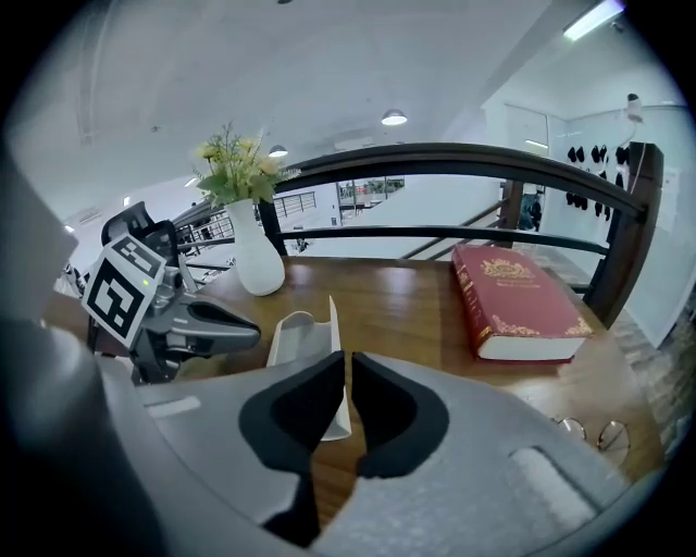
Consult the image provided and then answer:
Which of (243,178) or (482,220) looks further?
(482,220)

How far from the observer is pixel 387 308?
0.862ft

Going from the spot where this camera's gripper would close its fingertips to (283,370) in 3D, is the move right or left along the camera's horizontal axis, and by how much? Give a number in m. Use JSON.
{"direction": "left", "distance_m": 0.027}

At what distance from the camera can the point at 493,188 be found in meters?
1.318

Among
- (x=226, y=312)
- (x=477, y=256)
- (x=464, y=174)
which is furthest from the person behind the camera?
(x=464, y=174)

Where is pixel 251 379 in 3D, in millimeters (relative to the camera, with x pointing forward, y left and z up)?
(63, 46, -50)

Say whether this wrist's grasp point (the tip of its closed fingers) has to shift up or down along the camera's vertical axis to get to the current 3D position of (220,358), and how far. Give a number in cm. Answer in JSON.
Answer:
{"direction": "down", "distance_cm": 7.7}

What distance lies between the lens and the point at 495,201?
1350mm

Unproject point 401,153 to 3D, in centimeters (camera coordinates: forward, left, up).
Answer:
(34.0, -13.0, 29.2)

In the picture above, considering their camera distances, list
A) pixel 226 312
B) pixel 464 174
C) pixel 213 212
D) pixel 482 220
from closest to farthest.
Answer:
pixel 226 312
pixel 464 174
pixel 213 212
pixel 482 220

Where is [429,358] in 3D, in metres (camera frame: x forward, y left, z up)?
(0.174, -0.097, -0.103)

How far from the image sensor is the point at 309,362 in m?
0.085

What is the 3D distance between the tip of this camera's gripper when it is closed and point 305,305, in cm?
20.4

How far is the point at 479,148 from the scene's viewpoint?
271mm

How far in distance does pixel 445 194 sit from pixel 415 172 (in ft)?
5.323

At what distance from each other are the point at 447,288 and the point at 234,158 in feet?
1.461

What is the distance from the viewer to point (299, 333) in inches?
9.02

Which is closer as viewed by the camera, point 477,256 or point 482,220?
point 477,256

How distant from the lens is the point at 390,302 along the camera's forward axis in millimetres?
273

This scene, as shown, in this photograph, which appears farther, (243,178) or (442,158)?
(442,158)

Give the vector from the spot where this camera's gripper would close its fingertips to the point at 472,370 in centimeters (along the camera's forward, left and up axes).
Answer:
(4.0, -14.9, -5.9)

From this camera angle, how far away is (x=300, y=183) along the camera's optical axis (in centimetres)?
46.8

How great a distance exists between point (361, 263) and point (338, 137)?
542.6cm

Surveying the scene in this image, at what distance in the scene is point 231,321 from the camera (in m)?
0.178

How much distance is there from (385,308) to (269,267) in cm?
24.1

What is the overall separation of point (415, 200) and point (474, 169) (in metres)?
1.584

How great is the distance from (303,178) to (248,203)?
0.824ft
